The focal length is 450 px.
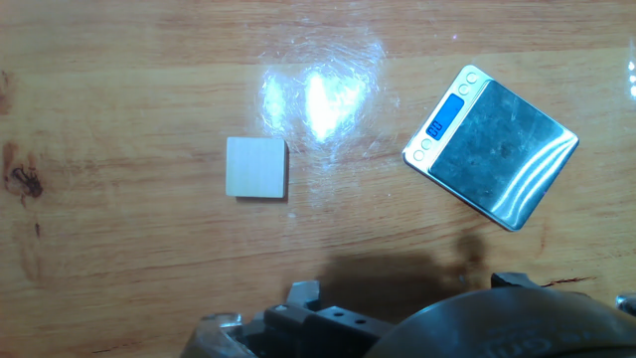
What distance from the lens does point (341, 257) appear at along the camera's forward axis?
427 mm

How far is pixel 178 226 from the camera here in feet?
1.403

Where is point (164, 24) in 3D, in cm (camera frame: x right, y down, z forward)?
(-15.0, -14.8, 42.3)

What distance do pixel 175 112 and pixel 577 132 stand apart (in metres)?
0.378

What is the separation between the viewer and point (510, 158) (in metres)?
0.409

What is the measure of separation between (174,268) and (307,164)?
0.161 m

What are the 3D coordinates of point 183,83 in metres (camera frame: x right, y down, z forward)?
(-0.133, -0.093, 0.425)

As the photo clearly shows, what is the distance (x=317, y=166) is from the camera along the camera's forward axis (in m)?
0.426

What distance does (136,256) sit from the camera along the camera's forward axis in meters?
0.429

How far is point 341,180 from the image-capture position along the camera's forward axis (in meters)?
0.426

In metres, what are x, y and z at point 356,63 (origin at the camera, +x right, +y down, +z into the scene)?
(0.030, -0.112, 0.423)

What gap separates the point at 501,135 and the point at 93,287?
0.406m

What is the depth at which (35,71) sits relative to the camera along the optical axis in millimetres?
425

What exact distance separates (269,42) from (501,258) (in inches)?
11.73

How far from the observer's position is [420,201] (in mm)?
426

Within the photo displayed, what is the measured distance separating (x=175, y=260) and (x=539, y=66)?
387mm

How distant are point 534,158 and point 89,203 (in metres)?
0.414

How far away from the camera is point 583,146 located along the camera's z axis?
0.423 m
